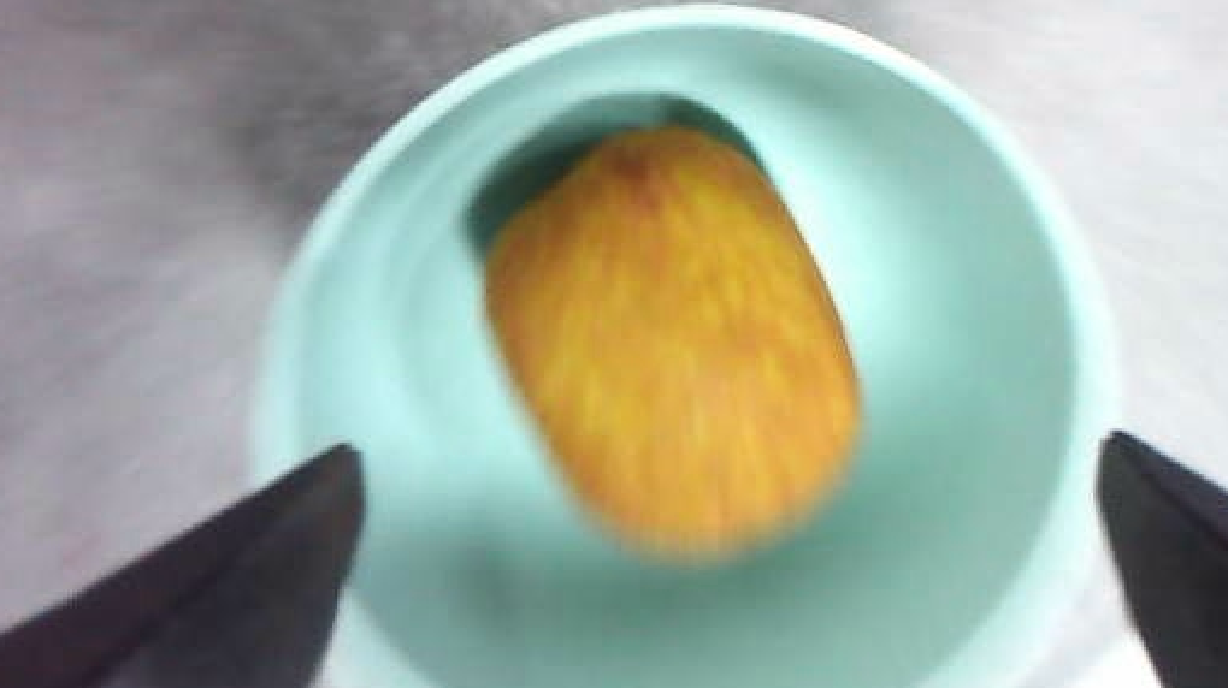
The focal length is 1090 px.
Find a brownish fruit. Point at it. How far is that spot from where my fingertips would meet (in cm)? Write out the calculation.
Where the fingertips would meet: pixel (744, 468), depth ~ 12.3 cm
Brownish fruit: pixel (660, 313), depth ~ 16.6 cm
Forward = object depth - fingertip depth = 16.6 - 12.3 = 4.3 cm
Right of the fingertips ~ -1.2 cm
Down from the fingertips ~ -1.3 cm
Total distance = sqrt(forward**2 + right**2 + down**2) = sqrt(4.3**2 + (-1.2)**2 + (-1.3)**2) = 4.6 cm
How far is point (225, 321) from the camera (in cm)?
19.8
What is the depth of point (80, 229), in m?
0.193
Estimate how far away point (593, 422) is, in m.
0.168
